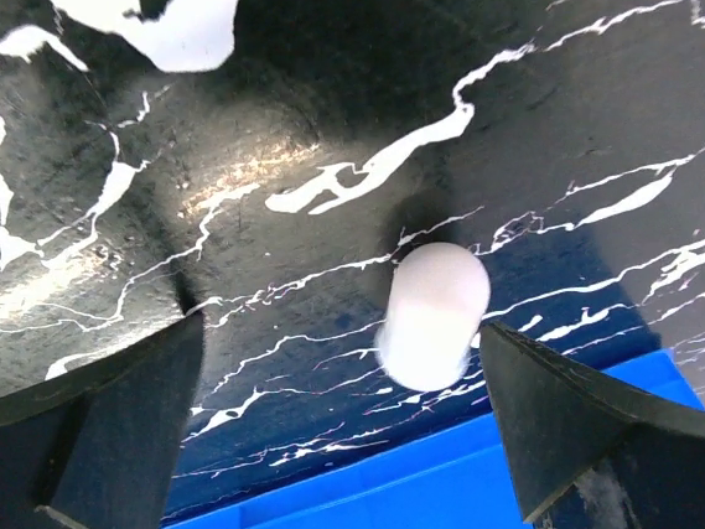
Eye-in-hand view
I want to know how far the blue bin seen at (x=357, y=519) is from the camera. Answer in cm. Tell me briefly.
24.6 centimetres from the camera.
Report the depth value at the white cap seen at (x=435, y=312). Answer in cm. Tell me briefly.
Looks like 12.7 centimetres.
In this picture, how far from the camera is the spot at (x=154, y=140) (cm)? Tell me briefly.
9.8 centimetres or so.
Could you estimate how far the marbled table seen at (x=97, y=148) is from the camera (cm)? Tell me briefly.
Looks like 9.7 centimetres.
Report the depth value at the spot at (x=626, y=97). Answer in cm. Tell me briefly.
Maybe 11.4 centimetres.
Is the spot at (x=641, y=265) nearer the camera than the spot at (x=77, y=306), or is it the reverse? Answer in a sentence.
Pretty sure it's the spot at (x=77, y=306).
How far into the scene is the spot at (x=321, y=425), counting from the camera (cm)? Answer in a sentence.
That's 22.9 centimetres.
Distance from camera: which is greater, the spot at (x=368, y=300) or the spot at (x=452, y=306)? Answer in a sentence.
The farther one is the spot at (x=368, y=300).
